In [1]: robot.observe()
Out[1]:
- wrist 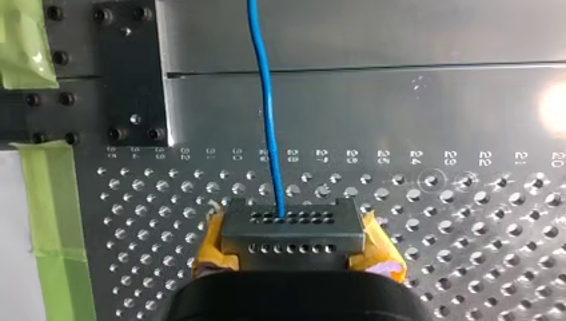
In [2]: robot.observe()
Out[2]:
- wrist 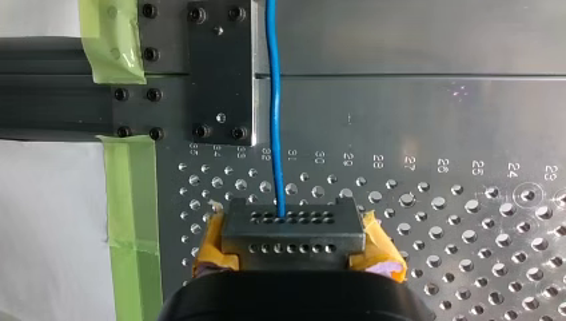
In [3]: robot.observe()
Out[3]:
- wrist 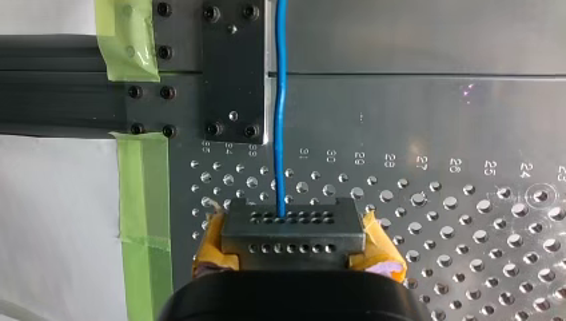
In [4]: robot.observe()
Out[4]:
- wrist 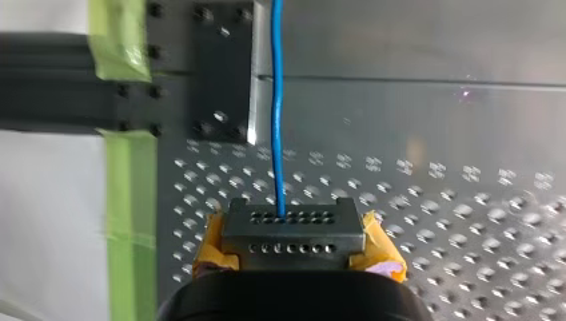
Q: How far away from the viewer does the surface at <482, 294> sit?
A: 26.4 cm.
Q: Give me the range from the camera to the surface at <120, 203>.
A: 34.7 cm.
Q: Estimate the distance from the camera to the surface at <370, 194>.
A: 27.6 cm.
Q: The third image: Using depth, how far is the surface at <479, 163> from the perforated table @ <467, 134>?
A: 2.0 cm.
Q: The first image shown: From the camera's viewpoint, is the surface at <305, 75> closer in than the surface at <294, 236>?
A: No.
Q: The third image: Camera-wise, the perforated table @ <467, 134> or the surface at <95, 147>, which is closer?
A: The perforated table @ <467, 134>.
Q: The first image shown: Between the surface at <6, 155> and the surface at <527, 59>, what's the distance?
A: 38.2 cm.
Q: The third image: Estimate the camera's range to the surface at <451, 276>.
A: 27.1 cm.
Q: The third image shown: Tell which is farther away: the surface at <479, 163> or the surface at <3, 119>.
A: The surface at <3, 119>.
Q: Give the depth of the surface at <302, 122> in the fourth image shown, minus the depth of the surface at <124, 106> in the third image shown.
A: -5.2 cm.
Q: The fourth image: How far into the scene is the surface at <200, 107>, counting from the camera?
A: 30.2 cm.
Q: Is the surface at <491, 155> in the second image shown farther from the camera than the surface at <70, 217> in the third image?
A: No.
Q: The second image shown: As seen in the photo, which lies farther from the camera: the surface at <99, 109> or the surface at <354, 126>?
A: The surface at <99, 109>.
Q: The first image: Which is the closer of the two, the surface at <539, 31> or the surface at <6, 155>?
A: The surface at <539, 31>.
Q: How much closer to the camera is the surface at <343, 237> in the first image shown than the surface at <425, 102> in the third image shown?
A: 13.3 cm.
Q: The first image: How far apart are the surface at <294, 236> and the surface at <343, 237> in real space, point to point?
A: 1.5 cm.
